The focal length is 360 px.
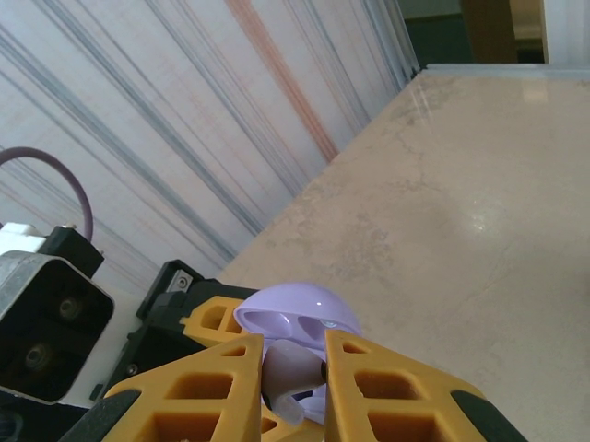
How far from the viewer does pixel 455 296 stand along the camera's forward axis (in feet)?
1.308

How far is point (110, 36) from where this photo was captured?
50.6cm

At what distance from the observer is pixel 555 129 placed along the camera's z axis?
473mm

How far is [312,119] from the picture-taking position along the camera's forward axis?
0.719 meters

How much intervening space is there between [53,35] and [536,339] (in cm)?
67.0

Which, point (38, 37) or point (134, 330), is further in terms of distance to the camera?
point (38, 37)

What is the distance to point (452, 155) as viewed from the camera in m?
0.541

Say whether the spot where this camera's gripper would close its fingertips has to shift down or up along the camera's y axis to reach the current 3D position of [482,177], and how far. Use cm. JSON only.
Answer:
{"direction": "up", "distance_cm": 9.4}

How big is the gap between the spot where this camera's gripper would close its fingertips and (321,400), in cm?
3.1

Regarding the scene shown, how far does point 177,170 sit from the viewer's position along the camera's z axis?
0.617 meters

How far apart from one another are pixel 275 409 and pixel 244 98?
2.008ft

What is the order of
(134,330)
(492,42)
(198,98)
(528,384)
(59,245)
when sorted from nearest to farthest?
(59,245) → (134,330) → (528,384) → (198,98) → (492,42)

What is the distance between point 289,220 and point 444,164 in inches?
10.70

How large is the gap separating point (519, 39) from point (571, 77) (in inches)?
6.69

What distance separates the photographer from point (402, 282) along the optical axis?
44.5cm

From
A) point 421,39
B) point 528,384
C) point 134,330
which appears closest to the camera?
point 134,330

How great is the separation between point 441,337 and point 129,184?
50.6 cm

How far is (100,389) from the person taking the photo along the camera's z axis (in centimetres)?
15.3

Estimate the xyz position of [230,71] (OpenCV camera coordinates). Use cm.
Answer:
(-11.1, -25.2, 60.8)

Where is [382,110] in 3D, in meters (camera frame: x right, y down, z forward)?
(0.172, -0.221, 0.722)

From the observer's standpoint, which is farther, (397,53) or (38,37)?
(397,53)

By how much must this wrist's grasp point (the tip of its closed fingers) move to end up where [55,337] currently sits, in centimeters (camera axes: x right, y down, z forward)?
(-8.6, 0.6, 3.2)

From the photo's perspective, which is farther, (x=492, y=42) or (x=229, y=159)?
(x=492, y=42)

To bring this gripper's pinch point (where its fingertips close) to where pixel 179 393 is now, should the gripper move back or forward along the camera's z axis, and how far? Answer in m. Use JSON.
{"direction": "back", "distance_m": 0.025}

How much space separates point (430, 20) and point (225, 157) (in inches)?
107.71

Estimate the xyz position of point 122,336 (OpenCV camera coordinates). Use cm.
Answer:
(-8.1, 5.4, 16.6)

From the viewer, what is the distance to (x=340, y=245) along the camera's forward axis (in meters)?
0.540
